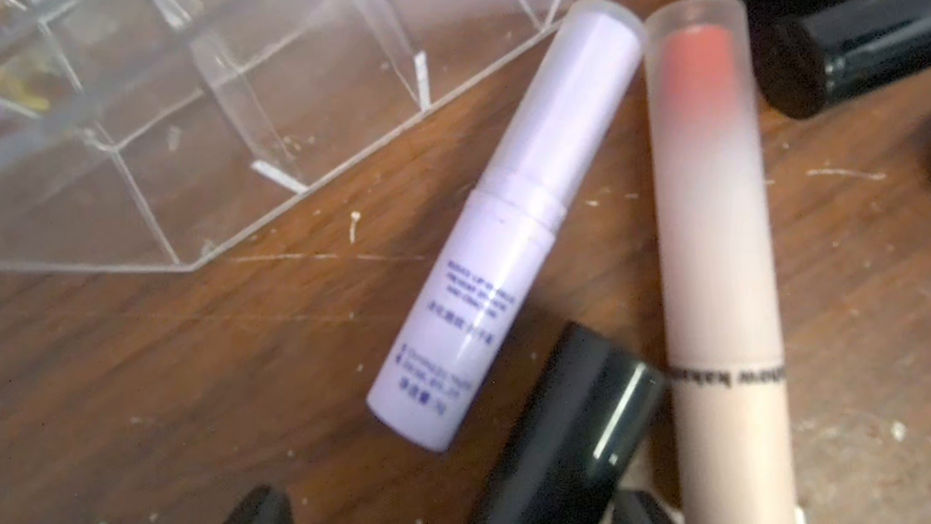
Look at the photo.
How wide is the white tube @ x=502, y=238, so I know how far to open the claw? Reply in plain English. The width across the white tube @ x=502, y=238 works out to 0.017 metres.
distance camera the white tube @ x=502, y=238
Reply in plain English. Relative to the camera, the white tube @ x=502, y=238 sits at a depth of 0.100 metres.
What would the white tube @ x=502, y=238 measure tip to tip? Reply in plain English. The longest measurement of the white tube @ x=502, y=238 is around 0.084 metres.
